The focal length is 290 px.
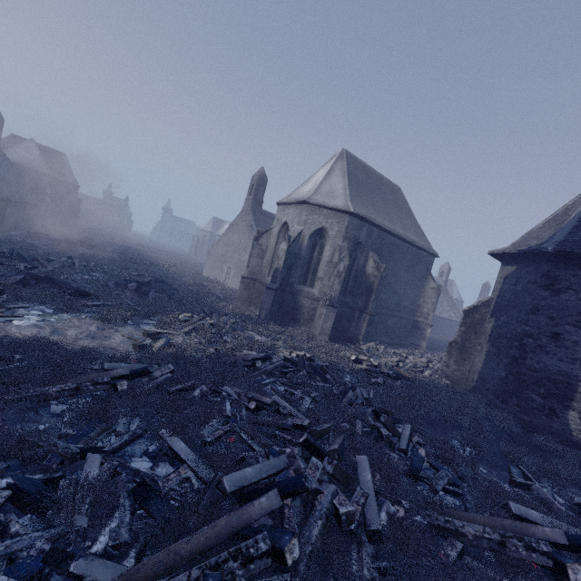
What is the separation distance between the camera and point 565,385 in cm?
1066

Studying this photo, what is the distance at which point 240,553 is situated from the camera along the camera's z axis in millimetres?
3045

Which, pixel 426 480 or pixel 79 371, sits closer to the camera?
pixel 426 480

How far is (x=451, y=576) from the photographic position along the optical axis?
3.81 m

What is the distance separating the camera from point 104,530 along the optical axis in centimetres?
321

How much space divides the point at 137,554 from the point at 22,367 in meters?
4.28

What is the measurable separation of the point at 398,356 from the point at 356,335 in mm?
2713

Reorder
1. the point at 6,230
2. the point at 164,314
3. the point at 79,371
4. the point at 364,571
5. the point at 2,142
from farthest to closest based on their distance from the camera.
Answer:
1. the point at 2,142
2. the point at 6,230
3. the point at 164,314
4. the point at 79,371
5. the point at 364,571

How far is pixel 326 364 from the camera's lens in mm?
11094

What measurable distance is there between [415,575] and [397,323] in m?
18.9

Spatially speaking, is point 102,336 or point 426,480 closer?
point 426,480

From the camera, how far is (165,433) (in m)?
5.13

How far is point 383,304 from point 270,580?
18.7 m

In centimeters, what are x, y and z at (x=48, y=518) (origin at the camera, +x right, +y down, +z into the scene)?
(-271, 256, 326)

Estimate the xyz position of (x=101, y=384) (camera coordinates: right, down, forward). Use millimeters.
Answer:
(-3652, 1813, 5605)

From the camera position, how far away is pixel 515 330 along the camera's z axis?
12516 millimetres

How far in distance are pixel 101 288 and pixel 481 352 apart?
18.5m

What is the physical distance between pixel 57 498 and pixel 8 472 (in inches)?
32.0

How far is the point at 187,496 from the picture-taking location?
12.8 ft

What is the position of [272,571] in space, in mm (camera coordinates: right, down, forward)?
(-204, 3232, 3342)

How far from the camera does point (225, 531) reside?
133 inches

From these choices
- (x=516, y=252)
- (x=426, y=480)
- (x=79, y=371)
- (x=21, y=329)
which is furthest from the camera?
(x=516, y=252)

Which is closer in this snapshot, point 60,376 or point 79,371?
point 60,376
